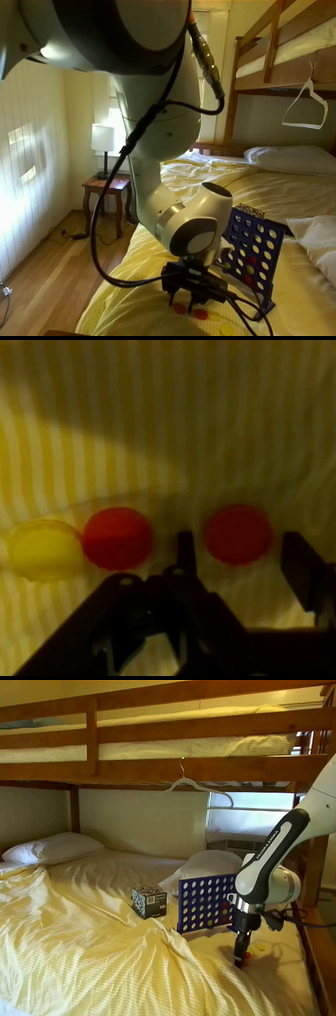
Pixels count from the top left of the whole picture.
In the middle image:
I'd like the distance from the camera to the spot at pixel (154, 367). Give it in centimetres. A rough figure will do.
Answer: 13
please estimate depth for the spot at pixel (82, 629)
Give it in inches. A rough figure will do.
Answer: 4
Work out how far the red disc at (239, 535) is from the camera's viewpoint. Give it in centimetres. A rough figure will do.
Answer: 15
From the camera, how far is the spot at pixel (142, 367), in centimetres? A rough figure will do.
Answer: 13
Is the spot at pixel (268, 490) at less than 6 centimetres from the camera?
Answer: No
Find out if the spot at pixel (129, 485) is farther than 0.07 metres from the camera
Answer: Yes
